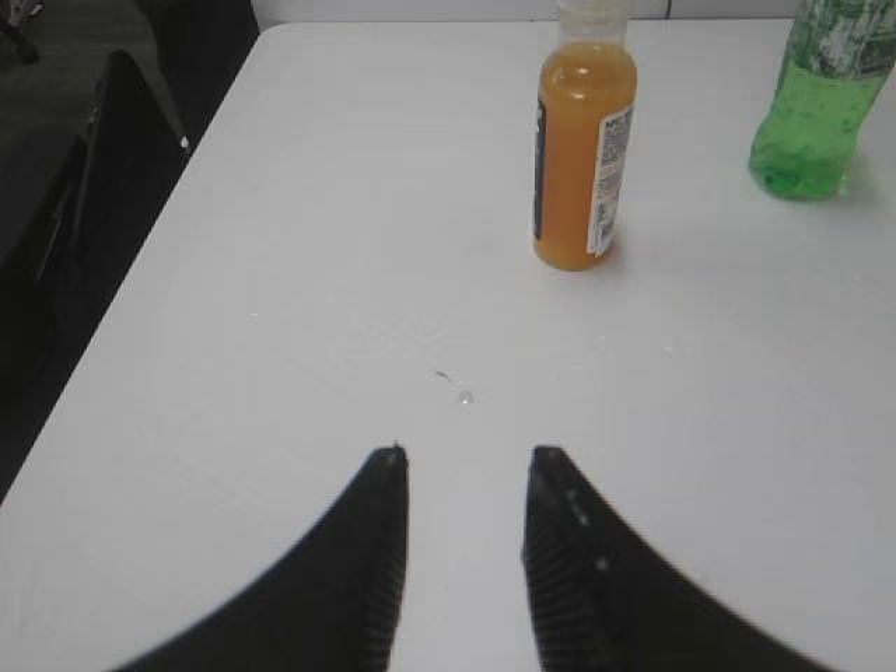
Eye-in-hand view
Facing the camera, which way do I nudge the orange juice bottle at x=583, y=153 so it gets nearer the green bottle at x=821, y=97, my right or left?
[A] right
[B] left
[B]
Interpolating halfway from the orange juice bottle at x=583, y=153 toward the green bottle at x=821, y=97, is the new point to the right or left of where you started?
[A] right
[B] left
[A]
